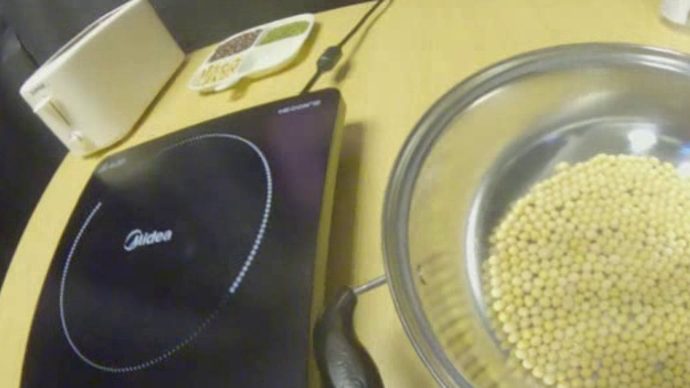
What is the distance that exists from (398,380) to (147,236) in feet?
0.65

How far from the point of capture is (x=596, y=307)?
0.627ft

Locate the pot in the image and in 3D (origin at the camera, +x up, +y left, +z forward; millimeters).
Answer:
[640,260], at (-38, -164, 196)

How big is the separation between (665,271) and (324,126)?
0.24 meters

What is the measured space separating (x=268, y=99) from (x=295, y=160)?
7.91 inches

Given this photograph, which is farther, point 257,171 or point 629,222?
point 257,171

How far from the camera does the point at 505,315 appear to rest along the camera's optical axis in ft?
0.68

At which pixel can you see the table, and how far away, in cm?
[521, 20], 43.1 cm

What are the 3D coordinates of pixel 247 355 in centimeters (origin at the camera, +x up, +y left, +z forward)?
(-8.5, 5.1, 19.3)

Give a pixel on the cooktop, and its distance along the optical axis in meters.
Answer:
(175, 280), 0.240 meters

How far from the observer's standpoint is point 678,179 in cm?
21.6

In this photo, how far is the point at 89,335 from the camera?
0.23 metres

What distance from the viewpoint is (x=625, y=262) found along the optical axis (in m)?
0.20

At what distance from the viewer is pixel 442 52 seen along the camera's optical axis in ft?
1.38

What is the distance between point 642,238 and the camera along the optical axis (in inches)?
8.03

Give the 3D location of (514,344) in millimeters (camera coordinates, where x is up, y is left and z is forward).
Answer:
(-86, -85, 193)

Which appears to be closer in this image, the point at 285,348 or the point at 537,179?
the point at 285,348

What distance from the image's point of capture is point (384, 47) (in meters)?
0.46

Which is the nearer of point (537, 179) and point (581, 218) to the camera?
point (581, 218)

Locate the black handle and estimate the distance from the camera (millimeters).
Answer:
[352, 379], 149 millimeters

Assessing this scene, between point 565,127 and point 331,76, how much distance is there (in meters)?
0.27
